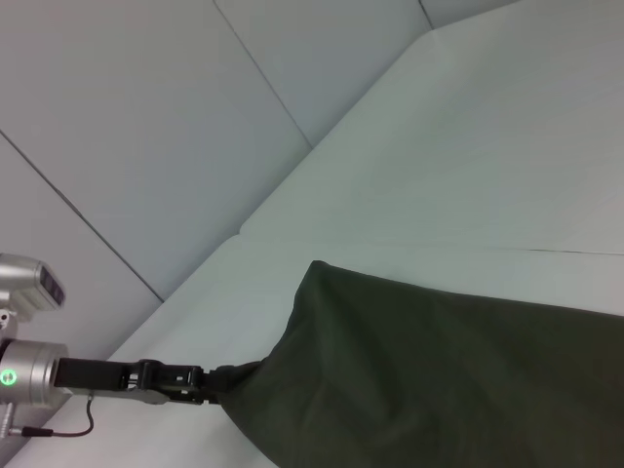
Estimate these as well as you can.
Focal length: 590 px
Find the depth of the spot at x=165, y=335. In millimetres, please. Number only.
836

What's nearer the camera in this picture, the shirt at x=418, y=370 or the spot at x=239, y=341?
shirt at x=418, y=370

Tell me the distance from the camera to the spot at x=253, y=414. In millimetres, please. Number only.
572

